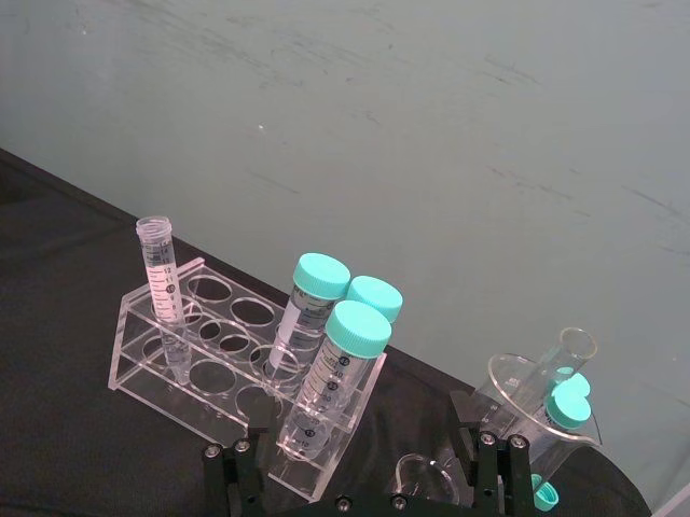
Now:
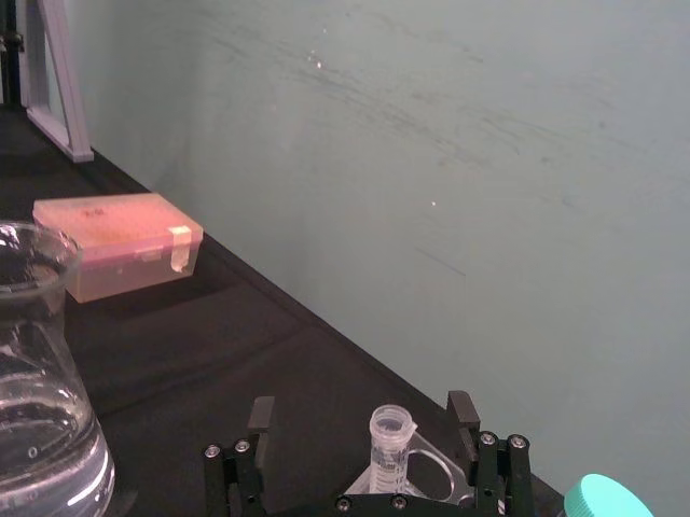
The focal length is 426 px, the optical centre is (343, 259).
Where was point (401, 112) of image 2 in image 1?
[219, 36]
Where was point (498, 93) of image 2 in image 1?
[304, 17]
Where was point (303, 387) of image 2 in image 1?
[121, 270]
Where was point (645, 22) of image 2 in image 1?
out of view
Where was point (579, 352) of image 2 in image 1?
[392, 246]
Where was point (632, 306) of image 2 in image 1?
[425, 201]
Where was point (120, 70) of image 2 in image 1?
out of view
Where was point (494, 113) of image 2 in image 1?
[302, 36]
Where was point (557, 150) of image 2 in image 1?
[357, 69]
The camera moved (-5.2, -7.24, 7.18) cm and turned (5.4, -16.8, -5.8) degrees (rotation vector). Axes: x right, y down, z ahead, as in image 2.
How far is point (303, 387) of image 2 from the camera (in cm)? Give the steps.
Same point in image 1: (121, 270)
Lens distortion: small
Corrected for the turn = (121, 270) rotated by (-5.4, 16.8, 5.8) degrees = (260, 293)
Disparity in y = 293 - 387 = -94 px
Pixels from centre = 293 - 259 = 34 px
Depth = (focal length × move down - pixels from centre × move ahead) / disparity = (426 × (-7.24) - 34 × 7.18) / (-94) = (-3084.24 - 244.12) / (-94) = -3328.36 / (-94) = 35.4 cm
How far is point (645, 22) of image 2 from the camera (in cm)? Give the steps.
Same point in image 1: out of view, so can't triangulate
Depth ≈ 50.7 cm
